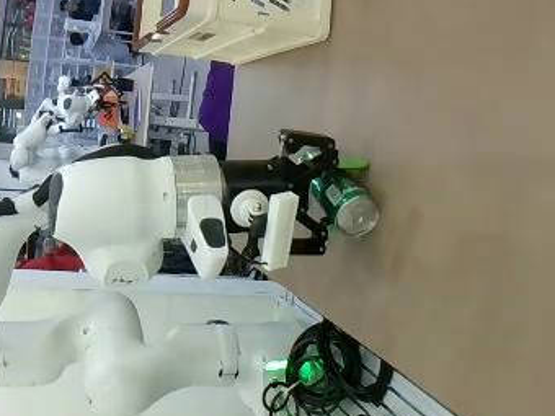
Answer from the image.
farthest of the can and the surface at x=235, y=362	the surface at x=235, y=362
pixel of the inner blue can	not visible
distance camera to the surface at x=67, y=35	5.6 metres
